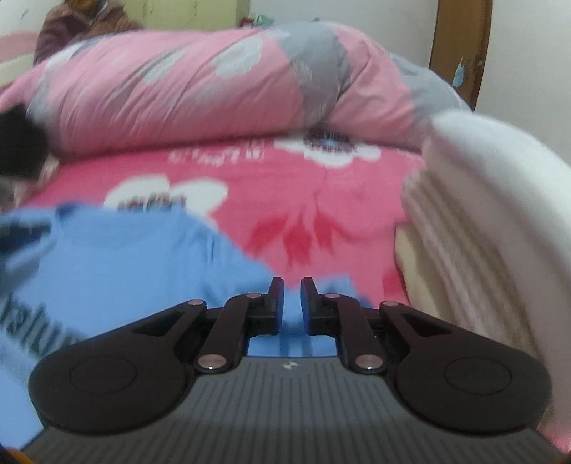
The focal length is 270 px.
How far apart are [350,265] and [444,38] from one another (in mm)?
2212

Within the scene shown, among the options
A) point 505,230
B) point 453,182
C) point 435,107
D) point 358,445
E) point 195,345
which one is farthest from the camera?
point 435,107

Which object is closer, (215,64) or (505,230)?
(505,230)

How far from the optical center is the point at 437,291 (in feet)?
0.630

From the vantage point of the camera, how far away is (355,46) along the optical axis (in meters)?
0.463

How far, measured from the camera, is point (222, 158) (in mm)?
425

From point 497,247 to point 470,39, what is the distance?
1.894 meters

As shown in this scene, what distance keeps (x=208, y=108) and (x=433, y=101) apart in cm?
50.9

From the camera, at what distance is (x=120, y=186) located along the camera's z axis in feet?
1.140

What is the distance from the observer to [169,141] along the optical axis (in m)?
0.436

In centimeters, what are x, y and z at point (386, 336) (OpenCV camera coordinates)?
(3.1, 3.6, 7.8)

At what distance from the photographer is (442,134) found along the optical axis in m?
0.178

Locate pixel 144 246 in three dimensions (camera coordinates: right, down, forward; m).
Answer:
(-0.157, 0.021, 0.257)

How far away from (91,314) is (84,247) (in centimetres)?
10.2

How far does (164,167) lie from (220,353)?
40.6cm

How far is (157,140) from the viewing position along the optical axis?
42.8cm

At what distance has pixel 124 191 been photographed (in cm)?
33.6

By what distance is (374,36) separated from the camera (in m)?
1.778

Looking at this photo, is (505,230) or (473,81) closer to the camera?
(505,230)

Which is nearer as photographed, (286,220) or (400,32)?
(286,220)

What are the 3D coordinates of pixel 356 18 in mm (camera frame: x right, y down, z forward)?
(565, -1767, 1697)

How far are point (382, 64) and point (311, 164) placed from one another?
324mm

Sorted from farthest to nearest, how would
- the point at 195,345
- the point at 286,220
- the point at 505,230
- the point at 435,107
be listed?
1. the point at 435,107
2. the point at 286,220
3. the point at 505,230
4. the point at 195,345
